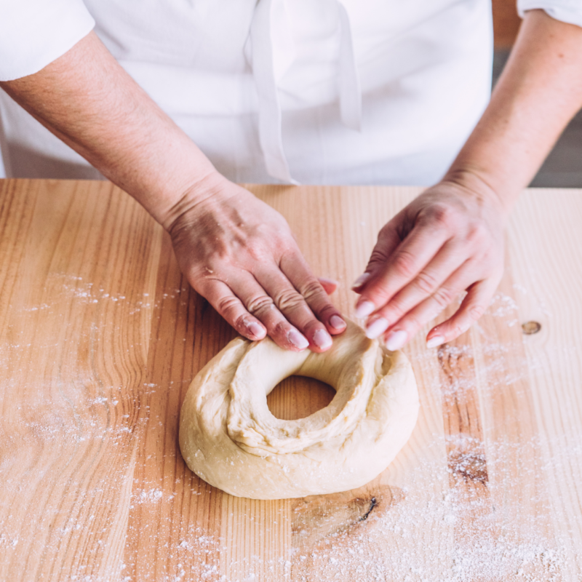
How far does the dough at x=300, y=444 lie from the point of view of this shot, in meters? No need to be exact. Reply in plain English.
Looking through the camera, the dough at x=300, y=444 is about 0.66 meters away.
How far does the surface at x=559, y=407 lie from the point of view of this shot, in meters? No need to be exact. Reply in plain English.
Looking through the camera, the surface at x=559, y=407 is about 0.74 meters away.
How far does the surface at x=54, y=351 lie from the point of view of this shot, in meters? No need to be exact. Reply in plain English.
Looking through the camera, the surface at x=54, y=351 is about 0.75 meters away.
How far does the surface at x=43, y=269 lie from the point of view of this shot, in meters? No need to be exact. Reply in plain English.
Looking through the camera, the surface at x=43, y=269 is about 0.80 meters away.
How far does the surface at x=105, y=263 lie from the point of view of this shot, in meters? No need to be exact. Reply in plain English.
Looking through the camera, the surface at x=105, y=263 is about 0.81 meters away.
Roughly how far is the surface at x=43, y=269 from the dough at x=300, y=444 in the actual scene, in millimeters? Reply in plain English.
The 3D distance between the surface at x=43, y=269 and the dough at x=300, y=444 comes to 306 millimeters.
